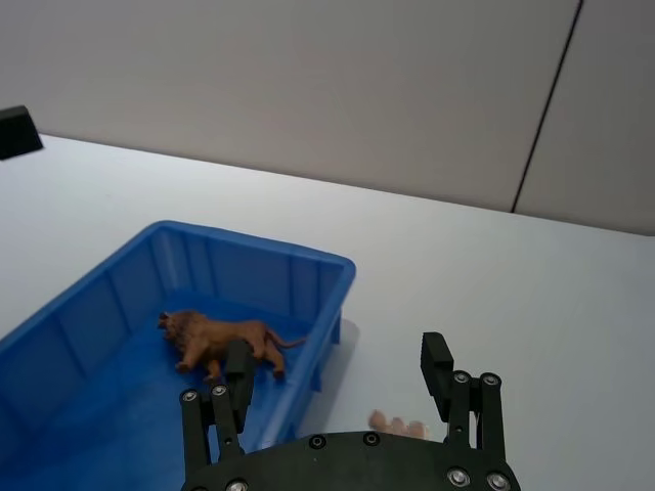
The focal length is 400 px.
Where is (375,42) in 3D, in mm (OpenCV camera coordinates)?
(56, -235, 462)

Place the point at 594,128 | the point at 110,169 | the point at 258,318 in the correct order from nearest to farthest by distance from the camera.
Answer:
the point at 258,318, the point at 594,128, the point at 110,169

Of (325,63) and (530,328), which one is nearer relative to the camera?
(530,328)

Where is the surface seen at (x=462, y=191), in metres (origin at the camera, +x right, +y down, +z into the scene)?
(0.178, -0.071, 0.527)

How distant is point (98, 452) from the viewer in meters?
0.257

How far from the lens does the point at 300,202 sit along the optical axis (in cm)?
52.5

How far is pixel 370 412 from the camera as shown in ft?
0.947

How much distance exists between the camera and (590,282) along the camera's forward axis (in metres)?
0.405

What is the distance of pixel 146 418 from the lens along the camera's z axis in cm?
27.7

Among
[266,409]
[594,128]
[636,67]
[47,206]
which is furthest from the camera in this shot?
[47,206]

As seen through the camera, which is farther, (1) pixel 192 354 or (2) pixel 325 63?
(2) pixel 325 63

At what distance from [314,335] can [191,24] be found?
1.511ft

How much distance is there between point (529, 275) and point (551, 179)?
0.474 ft

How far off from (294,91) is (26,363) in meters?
0.415

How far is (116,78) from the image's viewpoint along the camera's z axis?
0.591 meters

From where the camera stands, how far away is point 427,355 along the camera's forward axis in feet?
0.559

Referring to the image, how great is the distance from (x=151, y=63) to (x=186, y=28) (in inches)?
3.19

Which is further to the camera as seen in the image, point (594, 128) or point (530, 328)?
point (594, 128)

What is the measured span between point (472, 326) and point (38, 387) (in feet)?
1.085

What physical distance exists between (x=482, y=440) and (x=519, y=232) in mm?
395

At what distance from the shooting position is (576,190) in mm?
479

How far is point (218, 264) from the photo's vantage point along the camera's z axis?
1.131 feet

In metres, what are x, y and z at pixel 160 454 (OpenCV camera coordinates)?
(-0.107, 0.135, 0.258)
